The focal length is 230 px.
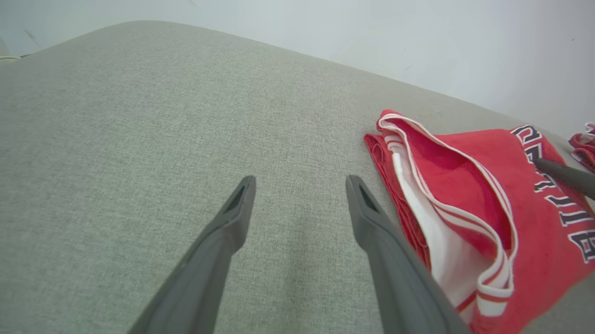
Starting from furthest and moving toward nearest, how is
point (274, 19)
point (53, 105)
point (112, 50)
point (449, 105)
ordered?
point (274, 19) > point (449, 105) > point (112, 50) > point (53, 105)

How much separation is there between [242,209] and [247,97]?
0.569ft

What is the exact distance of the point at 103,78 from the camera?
0.212 meters

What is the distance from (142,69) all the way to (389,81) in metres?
0.345

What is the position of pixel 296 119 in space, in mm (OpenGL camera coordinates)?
(2, 41, -224)

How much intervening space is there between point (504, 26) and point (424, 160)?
58.7 centimetres

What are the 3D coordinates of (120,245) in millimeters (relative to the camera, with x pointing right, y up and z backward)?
(-99, -48, -127)

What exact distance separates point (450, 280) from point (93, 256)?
210 mm

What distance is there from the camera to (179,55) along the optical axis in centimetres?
27.3

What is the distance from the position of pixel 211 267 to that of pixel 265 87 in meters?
0.221

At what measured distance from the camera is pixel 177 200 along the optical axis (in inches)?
5.83

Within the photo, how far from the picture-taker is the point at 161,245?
131mm

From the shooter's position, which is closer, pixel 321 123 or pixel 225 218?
pixel 225 218

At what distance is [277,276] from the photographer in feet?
0.442

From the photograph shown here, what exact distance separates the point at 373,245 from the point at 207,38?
0.384m

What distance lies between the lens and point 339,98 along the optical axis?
0.274 m

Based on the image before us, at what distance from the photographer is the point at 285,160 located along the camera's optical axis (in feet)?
0.612

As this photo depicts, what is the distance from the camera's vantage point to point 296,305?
5.04 inches

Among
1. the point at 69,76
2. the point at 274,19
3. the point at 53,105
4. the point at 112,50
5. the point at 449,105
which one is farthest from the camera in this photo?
the point at 274,19

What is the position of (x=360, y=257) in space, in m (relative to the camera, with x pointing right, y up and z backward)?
(0.044, -0.064, -0.150)

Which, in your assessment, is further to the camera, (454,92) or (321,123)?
(454,92)

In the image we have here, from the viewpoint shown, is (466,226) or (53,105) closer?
(466,226)

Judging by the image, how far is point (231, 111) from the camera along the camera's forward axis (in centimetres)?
21.3
